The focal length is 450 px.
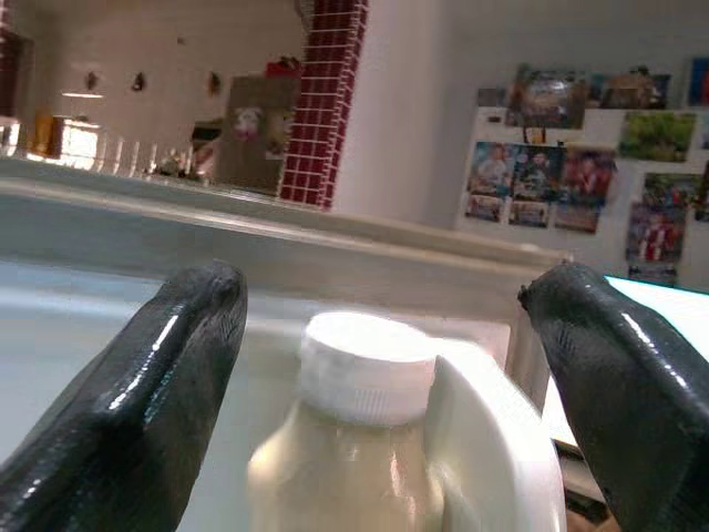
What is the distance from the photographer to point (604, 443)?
0.076 meters

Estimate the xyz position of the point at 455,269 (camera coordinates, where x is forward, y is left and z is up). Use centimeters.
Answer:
(19.6, -4.5, -0.4)

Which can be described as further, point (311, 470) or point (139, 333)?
point (311, 470)

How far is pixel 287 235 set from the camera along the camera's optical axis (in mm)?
170

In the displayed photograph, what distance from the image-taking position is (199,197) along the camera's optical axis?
0.162 meters

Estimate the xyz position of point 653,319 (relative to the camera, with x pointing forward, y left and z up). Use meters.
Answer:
(0.070, -0.048, -0.009)

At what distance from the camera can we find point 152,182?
155 millimetres

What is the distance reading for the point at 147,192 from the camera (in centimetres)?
15.4

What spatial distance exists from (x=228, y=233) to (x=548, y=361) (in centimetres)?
11.4

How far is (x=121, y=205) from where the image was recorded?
15.0cm

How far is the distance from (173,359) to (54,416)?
0.015 metres

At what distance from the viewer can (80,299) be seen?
14.3 centimetres

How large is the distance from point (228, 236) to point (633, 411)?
0.132 meters

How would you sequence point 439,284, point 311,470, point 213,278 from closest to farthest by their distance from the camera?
point 213,278, point 311,470, point 439,284

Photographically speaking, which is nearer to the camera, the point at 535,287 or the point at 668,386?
the point at 668,386

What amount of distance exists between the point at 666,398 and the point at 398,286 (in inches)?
5.07

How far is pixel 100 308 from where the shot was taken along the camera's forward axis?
0.144 m

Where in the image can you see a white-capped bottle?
(355, 433)
